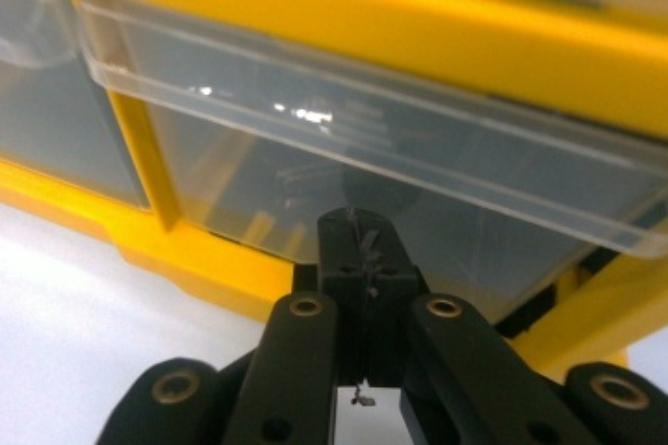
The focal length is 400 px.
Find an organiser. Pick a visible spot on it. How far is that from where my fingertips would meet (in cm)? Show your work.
Where the fingertips would meet: pixel (342, 245), depth ≈ 11.2 cm
Organiser: pixel (299, 132), depth ≈ 7.9 cm
Forward = object depth − fingertip depth = 7.9 − 11.2 = -3.3 cm
Right of the fingertips ≈ -1.1 cm
Down from the fingertips ≈ -2.4 cm
Straight-line distance = √(forward² + right² + down²) = √((-3.3)² + (-1.1)² + (-2.4)²) = 4.2 cm
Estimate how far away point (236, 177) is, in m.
0.112
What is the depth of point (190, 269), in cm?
13.5
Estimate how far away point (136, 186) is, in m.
0.132
